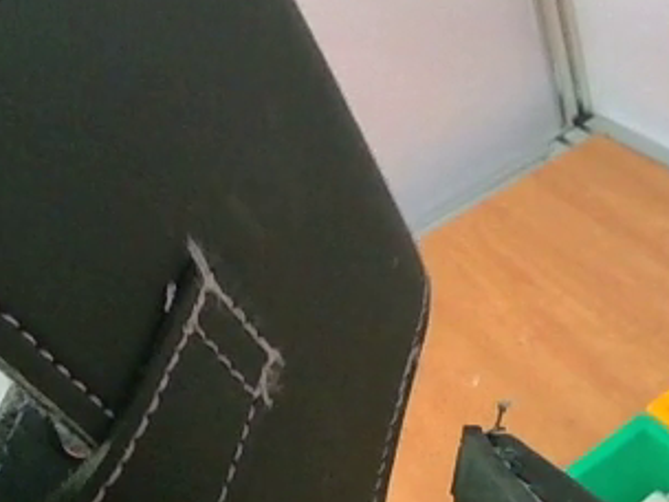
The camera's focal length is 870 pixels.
Estimate how far from the lens the point at 188,38 is.
9.8 cm
I need to know if the point at 124,452 is closer than 4.8 cm to the camera. Write 1 for yes and 0 for no.
0
Compared with the point at 78,146, is the point at 641,351 farther from the camera? Write 1 for yes and 0 for no.
1
Who's closer to the camera, the point at 661,478 or the point at 135,102?
The point at 135,102
distance from camera to the point at 190,186?
9.5 cm
Please estimate how far the point at 78,146 lies from the point at 124,452.
3.0 cm
If you measured straight from the point at 661,478 to the point at 641,351 with a ruler, what would you get?
15.9 cm
